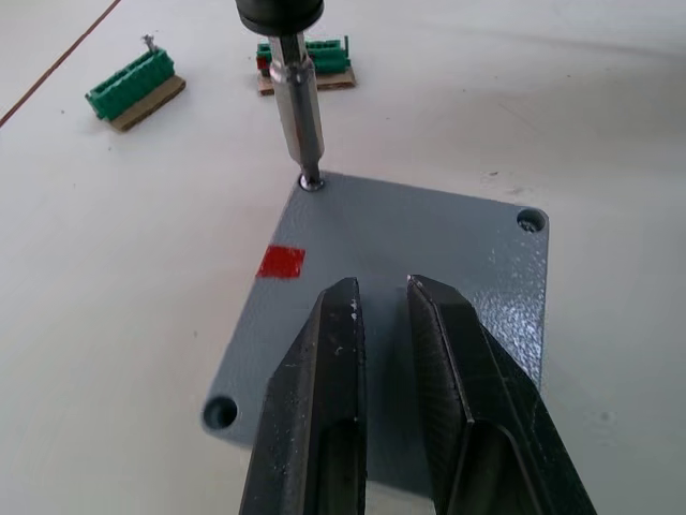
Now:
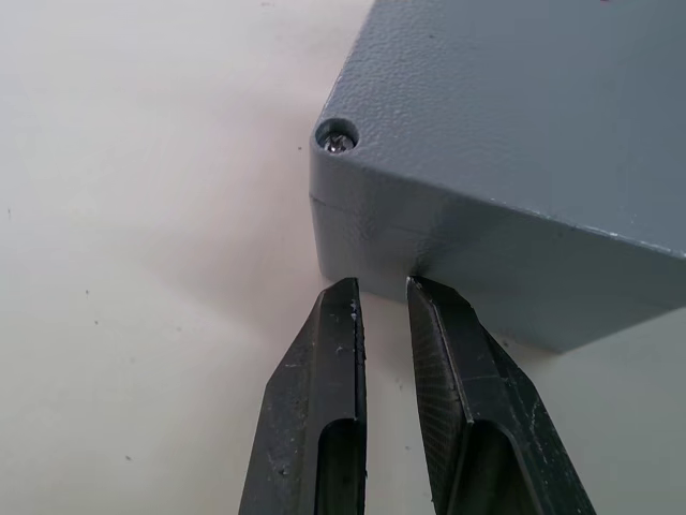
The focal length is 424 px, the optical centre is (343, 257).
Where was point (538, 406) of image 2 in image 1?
on the gripper
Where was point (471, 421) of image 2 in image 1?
on the gripper
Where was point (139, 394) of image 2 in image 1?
out of view
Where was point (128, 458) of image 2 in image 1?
out of view
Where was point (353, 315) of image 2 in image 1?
on the gripper
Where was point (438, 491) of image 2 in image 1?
on the gripper
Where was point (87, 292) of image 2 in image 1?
out of view
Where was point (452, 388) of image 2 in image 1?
on the gripper
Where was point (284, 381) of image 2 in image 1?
on the gripper
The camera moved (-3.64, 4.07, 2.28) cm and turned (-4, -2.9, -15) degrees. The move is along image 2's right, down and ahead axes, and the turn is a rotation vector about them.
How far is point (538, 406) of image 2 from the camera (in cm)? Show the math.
In image 1: it moves with the camera, so can't triangulate
Depth ≈ 6.2 cm
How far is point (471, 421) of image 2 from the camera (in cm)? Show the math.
In image 1: it moves with the camera, so can't triangulate
Depth ≈ 5.8 cm
